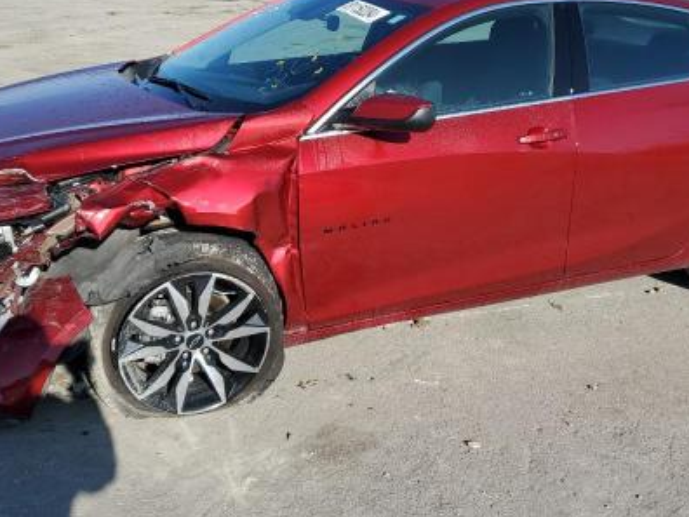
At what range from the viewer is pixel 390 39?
3.65 meters

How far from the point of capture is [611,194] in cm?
399

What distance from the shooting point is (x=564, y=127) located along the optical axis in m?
3.82

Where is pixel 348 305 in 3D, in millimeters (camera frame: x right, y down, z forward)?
(18, 188, 3661)

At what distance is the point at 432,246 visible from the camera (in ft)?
12.1

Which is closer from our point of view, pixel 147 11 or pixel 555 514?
pixel 555 514

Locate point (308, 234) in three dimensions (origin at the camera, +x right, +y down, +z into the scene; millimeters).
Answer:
(-137, -95, 3475)

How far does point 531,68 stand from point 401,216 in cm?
93

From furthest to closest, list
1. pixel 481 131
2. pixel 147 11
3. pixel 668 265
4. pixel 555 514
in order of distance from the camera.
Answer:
pixel 147 11
pixel 668 265
pixel 481 131
pixel 555 514

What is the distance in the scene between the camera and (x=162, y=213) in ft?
11.0

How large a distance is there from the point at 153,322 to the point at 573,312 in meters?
2.16

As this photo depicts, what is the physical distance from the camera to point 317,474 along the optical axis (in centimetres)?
326

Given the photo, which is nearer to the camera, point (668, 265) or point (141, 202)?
point (141, 202)

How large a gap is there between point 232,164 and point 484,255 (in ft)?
3.82

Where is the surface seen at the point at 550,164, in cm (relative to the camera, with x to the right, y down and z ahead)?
(88, -40, 380)

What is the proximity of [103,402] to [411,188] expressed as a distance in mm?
1455

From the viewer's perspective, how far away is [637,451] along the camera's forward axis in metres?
3.37

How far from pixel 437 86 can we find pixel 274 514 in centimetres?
179

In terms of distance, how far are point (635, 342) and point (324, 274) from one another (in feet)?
5.25

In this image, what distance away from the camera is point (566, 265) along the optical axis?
13.3ft

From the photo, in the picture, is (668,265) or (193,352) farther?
(668,265)

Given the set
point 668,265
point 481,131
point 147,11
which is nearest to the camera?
point 481,131

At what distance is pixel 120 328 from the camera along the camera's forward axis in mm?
3354
